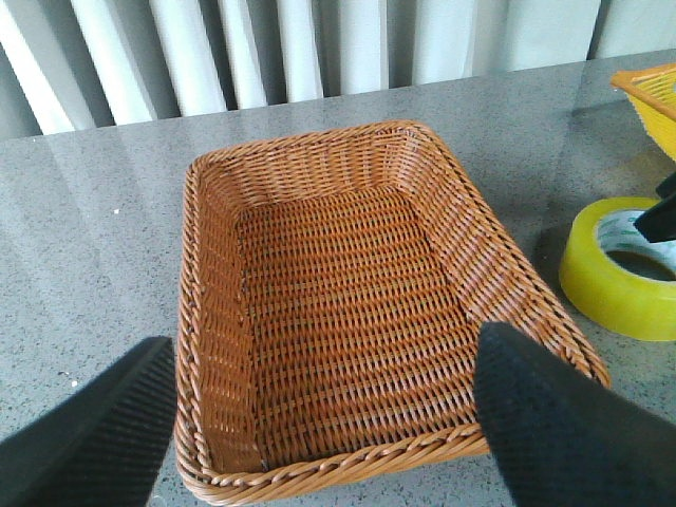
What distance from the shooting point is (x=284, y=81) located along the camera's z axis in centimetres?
73.2

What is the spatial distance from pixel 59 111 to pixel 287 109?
0.952 ft

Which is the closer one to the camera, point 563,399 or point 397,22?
point 563,399

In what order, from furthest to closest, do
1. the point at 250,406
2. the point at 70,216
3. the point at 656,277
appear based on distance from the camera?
the point at 70,216 > the point at 656,277 > the point at 250,406

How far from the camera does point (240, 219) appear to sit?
19.95 inches

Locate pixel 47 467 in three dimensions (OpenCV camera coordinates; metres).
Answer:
(-0.037, 0.030, 0.066)

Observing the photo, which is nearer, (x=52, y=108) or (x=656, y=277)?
(x=656, y=277)

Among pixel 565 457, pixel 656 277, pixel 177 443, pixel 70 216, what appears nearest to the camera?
pixel 565 457

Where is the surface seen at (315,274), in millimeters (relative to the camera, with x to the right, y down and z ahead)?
(-20, 38, 445)

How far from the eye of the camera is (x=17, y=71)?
2.077 ft

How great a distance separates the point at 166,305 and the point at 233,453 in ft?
0.58

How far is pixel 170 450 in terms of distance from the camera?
1.115 ft

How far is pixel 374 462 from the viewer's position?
261 millimetres

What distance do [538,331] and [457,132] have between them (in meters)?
0.35

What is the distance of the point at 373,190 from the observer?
52.8 centimetres

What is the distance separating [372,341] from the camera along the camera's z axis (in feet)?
1.26

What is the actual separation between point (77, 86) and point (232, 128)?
0.21 meters

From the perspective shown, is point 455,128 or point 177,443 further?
point 455,128

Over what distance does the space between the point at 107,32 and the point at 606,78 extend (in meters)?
0.66

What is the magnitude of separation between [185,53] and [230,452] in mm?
519

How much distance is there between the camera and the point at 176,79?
2.253ft

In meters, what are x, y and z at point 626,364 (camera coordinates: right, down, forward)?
(0.209, 0.098, 0.378)

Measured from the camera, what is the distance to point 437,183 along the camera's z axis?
1.552 ft
